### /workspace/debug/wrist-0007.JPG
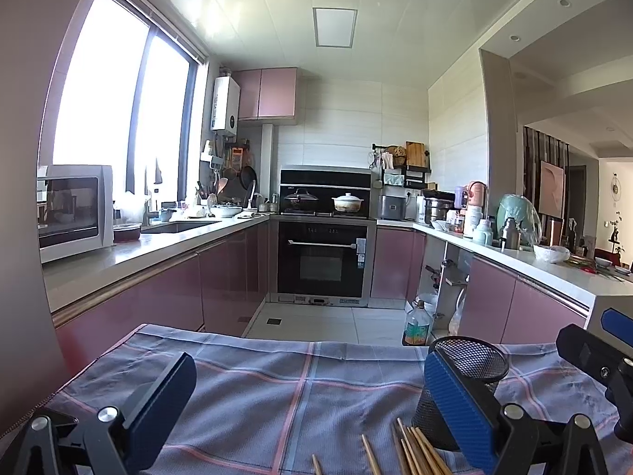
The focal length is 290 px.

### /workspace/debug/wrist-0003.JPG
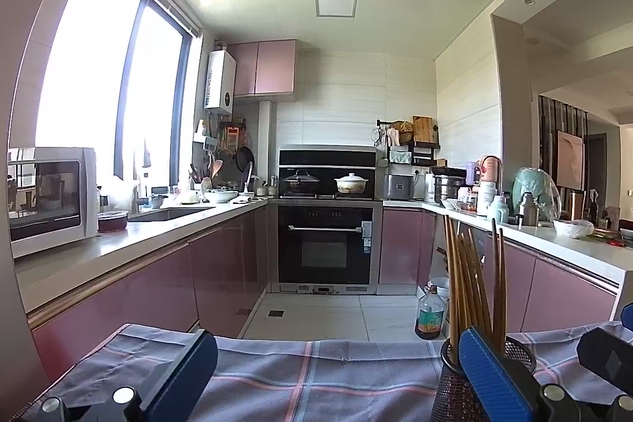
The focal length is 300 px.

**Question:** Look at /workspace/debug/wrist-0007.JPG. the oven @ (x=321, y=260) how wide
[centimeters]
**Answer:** 82.5

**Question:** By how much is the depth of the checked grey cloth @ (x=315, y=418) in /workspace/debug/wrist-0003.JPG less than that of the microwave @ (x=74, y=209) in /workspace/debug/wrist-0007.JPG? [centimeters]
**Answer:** 27.4

